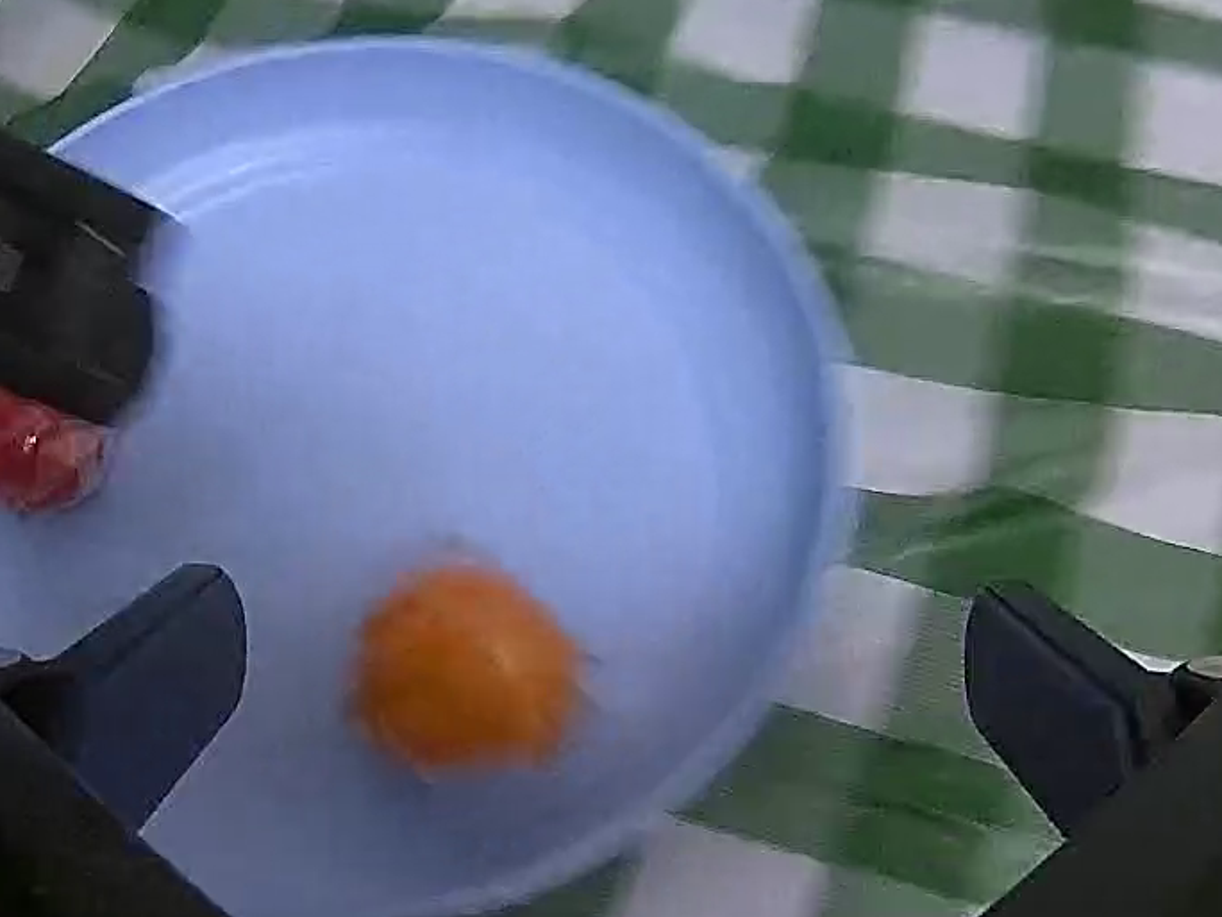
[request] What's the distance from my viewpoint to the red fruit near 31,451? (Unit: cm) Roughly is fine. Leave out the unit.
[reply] 24
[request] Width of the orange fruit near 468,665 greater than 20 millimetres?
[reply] Yes
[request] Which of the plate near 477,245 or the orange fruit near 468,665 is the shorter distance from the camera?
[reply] orange fruit
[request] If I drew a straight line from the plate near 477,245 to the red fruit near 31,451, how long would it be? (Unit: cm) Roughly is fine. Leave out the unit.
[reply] 11
